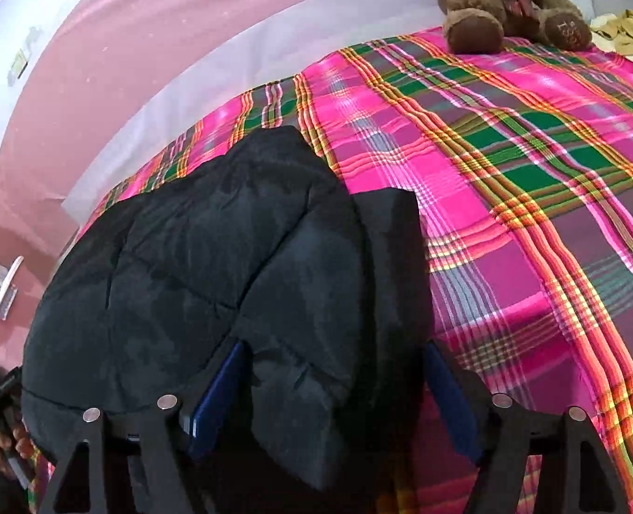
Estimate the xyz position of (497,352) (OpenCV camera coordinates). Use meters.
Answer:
(0.088, 0.046, 0.115)

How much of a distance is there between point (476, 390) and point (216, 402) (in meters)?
0.081

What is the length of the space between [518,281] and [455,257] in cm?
4.2

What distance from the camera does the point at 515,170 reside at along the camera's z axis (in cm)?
17.6

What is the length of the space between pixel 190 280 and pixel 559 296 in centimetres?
20.5

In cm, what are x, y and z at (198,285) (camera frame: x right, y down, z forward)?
(-6.6, 1.5, 15.1)

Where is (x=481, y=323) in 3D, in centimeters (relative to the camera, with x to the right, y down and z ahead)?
(8.5, 3.4, 12.8)

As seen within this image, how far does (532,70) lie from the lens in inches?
10.30

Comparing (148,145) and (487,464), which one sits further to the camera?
(148,145)

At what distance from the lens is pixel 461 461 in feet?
0.299

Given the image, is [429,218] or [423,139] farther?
[423,139]

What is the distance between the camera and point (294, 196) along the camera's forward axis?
154 mm

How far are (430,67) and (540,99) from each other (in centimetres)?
20.7

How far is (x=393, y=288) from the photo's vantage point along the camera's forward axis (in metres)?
0.124

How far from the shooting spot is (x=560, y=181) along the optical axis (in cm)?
14.8

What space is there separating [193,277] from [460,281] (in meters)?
0.152

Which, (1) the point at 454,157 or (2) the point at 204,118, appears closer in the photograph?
(1) the point at 454,157

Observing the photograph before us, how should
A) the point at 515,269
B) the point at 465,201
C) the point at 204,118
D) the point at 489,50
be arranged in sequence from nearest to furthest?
the point at 515,269
the point at 465,201
the point at 489,50
the point at 204,118

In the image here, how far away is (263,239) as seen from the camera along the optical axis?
0.147 m

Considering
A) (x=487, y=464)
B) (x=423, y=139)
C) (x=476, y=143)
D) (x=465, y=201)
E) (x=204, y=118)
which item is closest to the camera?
(x=487, y=464)

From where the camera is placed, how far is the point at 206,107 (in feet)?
2.159

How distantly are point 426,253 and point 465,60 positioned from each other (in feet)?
1.337

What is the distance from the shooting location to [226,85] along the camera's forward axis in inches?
24.40
